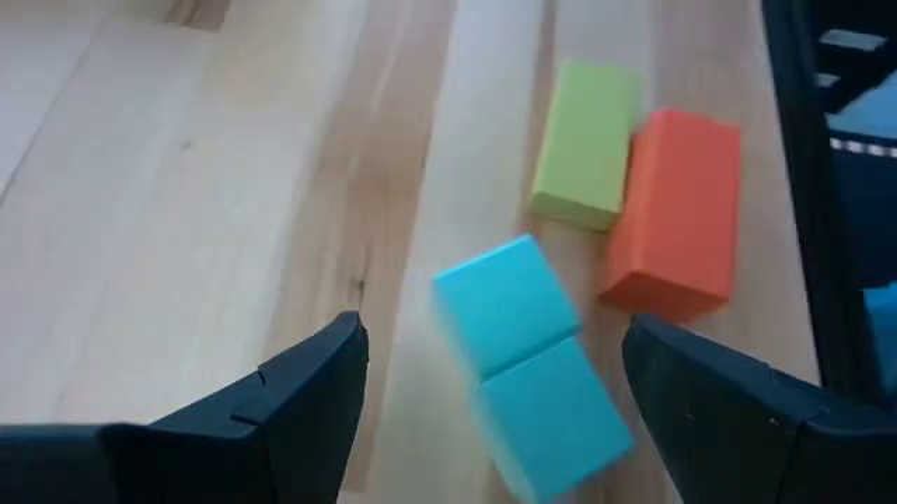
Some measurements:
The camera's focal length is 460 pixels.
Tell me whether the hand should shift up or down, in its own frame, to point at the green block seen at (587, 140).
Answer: Up
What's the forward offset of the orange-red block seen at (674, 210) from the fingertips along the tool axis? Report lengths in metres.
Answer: 0.04 metres
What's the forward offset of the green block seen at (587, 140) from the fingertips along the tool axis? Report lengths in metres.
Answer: 0.07 metres
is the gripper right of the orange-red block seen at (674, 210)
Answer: No
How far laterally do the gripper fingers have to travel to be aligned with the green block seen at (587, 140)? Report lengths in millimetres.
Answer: Right: 38 millimetres
